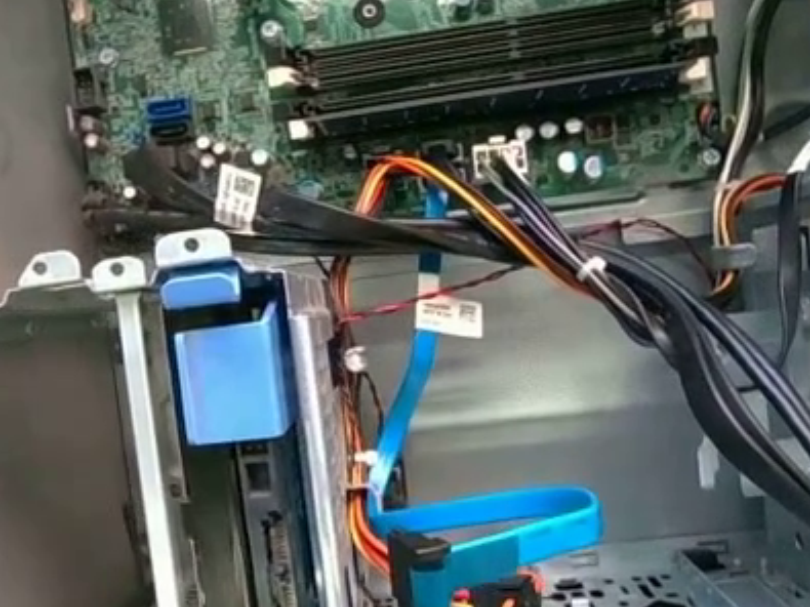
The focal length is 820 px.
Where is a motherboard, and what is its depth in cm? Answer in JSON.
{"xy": [304, 13], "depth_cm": 31.2}
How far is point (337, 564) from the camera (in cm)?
19.5
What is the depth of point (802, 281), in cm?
25.3
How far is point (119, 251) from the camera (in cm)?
32.6
